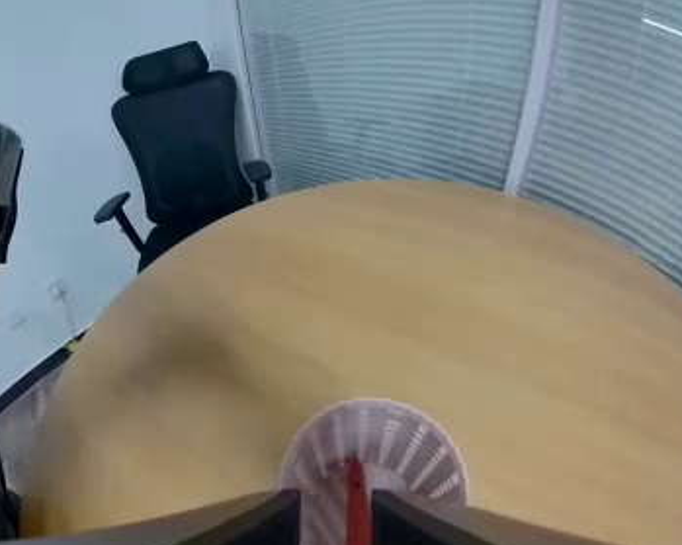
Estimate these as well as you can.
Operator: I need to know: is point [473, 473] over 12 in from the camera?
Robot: No.
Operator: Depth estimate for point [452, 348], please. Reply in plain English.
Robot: The range from the camera to point [452, 348] is 0.289 m.
